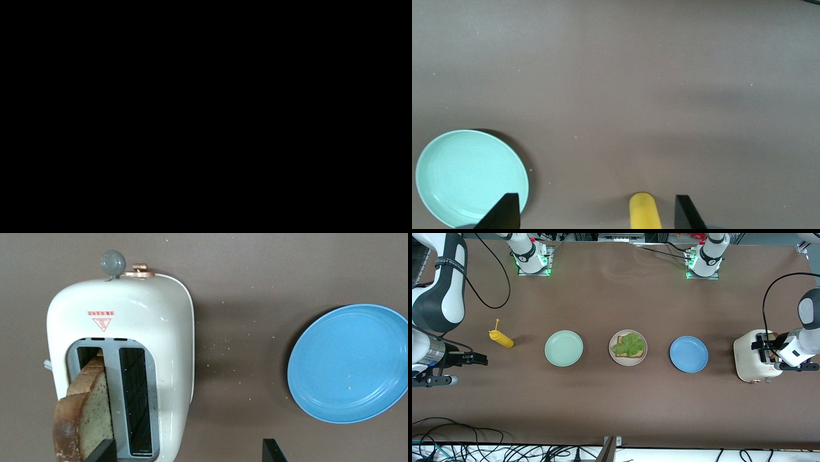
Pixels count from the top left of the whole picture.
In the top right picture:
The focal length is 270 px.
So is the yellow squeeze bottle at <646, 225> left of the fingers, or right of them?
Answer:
right
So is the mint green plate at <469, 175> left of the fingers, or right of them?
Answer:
left
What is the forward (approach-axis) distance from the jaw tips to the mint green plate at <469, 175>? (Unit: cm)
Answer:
31.0 cm
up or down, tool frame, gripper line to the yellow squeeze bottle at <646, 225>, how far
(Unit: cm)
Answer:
down: 14.9 cm
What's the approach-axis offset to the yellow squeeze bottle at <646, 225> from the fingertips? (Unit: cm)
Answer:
21.6 cm
